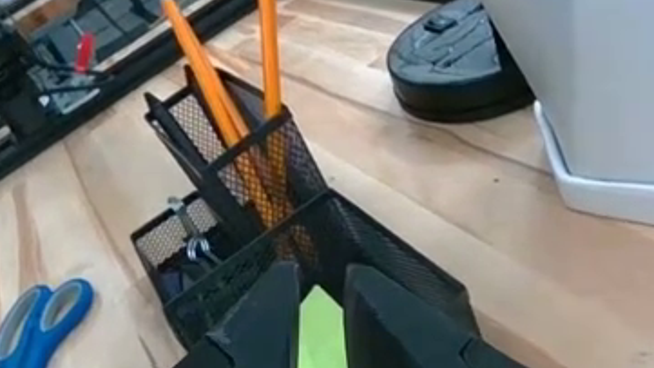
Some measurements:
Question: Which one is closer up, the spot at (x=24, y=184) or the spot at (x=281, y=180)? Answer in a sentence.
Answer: That's the spot at (x=281, y=180).

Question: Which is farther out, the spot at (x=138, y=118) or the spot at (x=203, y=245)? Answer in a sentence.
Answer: I think the spot at (x=138, y=118).

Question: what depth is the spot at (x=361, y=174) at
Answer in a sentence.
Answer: It's roughly 0.394 m from the lens.

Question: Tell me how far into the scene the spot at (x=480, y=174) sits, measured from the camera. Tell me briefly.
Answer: Depth: 0.347 m.

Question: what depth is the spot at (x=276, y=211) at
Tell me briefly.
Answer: 0.294 m or so.

